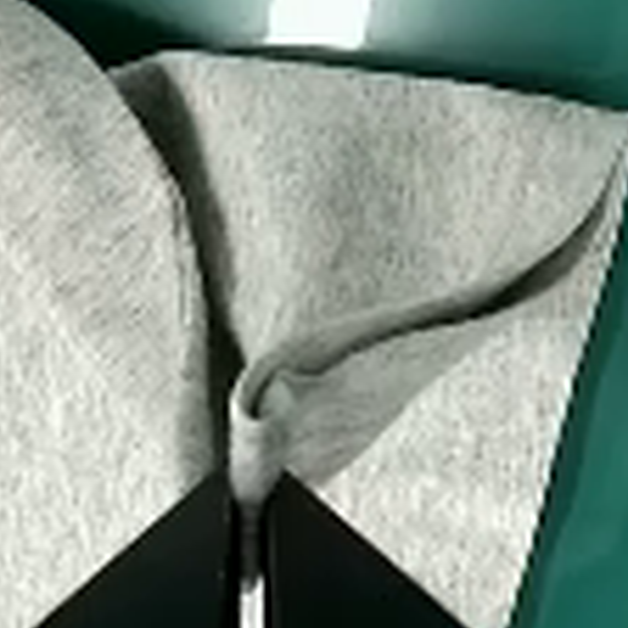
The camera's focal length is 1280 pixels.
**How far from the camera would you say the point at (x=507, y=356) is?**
28.9 cm

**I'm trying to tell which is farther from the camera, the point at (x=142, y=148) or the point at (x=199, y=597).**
the point at (x=142, y=148)

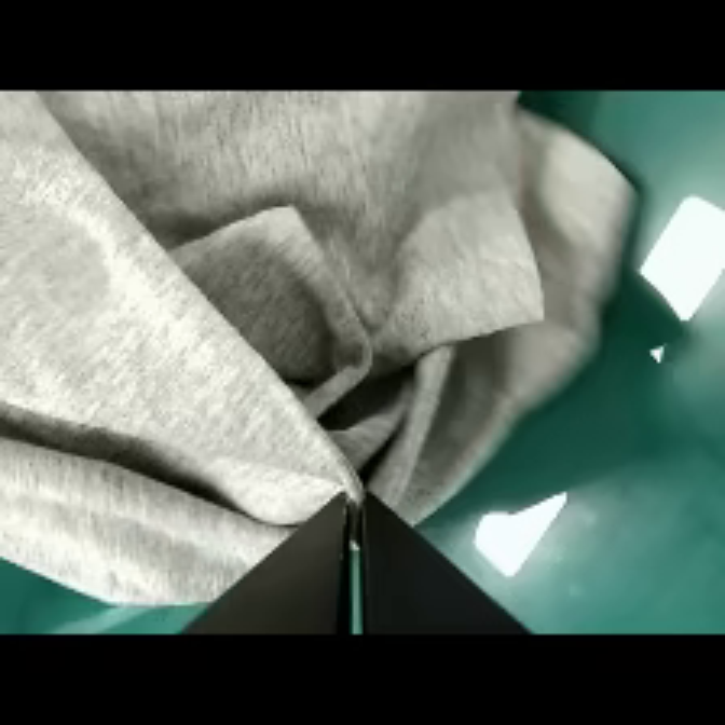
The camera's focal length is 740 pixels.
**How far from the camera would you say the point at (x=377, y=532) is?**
14.1 cm

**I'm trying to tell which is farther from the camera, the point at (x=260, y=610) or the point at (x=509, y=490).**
the point at (x=509, y=490)

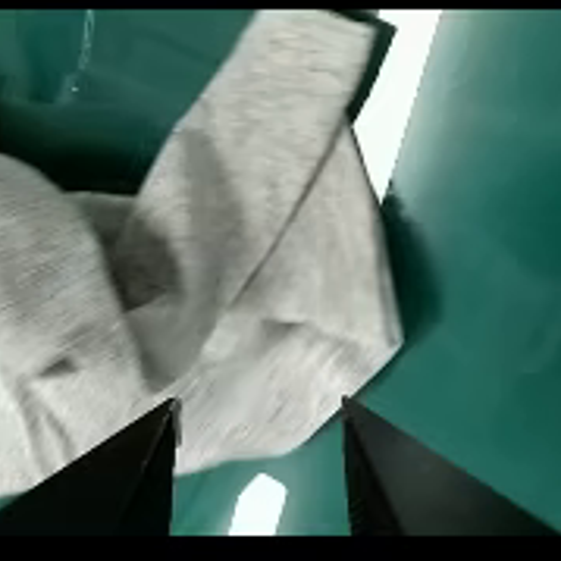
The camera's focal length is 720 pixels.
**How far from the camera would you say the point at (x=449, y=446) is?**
26.8 cm

